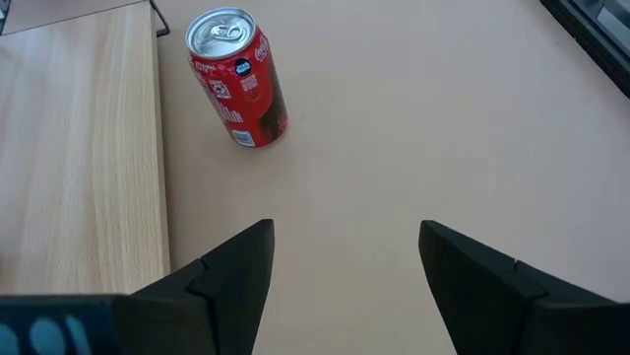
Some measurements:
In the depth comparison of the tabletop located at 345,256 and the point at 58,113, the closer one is the tabletop located at 345,256.
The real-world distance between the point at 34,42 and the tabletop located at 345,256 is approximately 44 centimeters.
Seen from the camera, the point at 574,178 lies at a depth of 29 centimeters.
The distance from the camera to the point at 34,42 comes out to 38 centimeters.
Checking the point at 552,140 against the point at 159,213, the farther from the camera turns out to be the point at 552,140.
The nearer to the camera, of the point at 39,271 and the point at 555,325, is the point at 555,325.
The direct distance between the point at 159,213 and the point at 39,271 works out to 10 centimeters.
